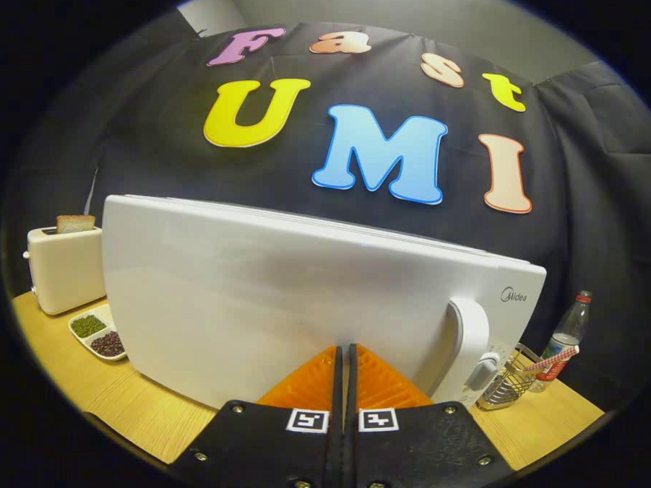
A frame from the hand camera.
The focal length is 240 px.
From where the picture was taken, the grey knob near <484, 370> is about 12.8 centimeters away.
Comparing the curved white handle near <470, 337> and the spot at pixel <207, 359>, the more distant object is the spot at pixel <207, 359>.
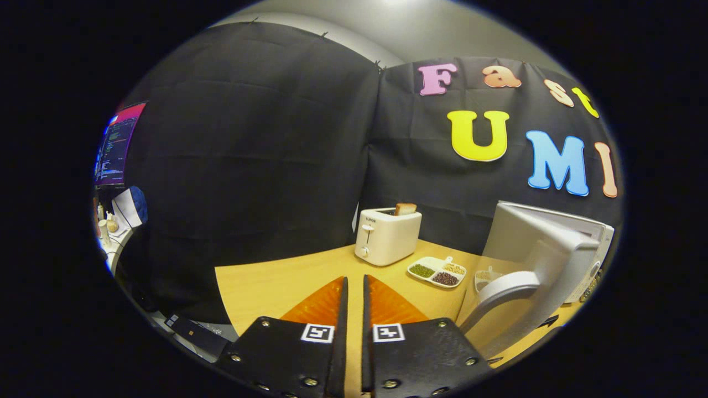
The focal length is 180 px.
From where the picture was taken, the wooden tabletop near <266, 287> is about 30.2 centimeters away.
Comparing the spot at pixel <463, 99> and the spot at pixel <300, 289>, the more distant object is the spot at pixel <463, 99>.
